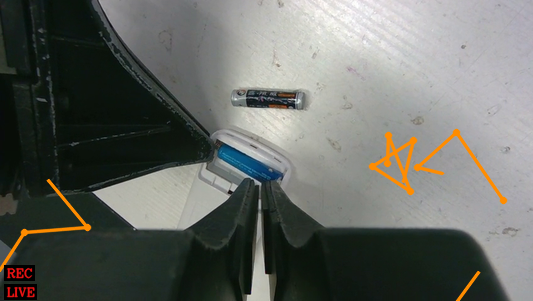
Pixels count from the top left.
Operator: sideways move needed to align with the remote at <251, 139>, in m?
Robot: Left 0.005 m.
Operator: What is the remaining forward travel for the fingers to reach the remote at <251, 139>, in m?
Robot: 0.032 m.
